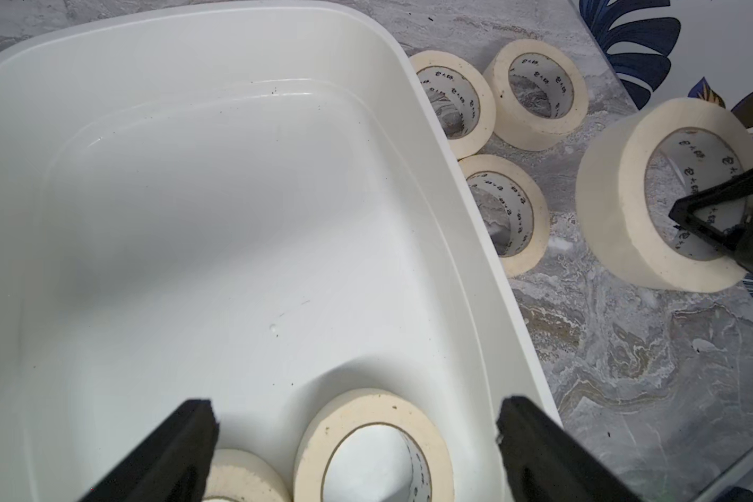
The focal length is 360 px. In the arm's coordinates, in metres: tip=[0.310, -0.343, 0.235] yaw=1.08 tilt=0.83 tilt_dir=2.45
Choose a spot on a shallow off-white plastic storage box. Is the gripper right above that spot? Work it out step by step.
Shallow off-white plastic storage box: at (185, 224)
Going straight down, the gripper lands at: (303, 377)
Offset right in the image ≈ -0.107 m
Offset up in the image ≈ 0.117 m
Image right, in the arm's axes = (cos(yaw), sin(yaw)) = (cos(1.08), sin(1.08)) = (0.471, 0.882)
Image up, in the arm's axes = (-sin(yaw), cos(yaw)) = (-0.882, 0.471)
Move = offset right * image right + offset up * image up = -0.107 * (0.471, 0.882) + 0.117 * (-0.882, 0.471) = (-0.154, -0.039) m
New position = tip + move = (0.310, -0.343) + (-0.154, -0.039) = (0.156, -0.382) m
Distance to move = sqrt((-0.154)^2 + (-0.039)^2) = 0.159 m
Lined up (within 0.02 m)? 0.159 >= 0.02, so no
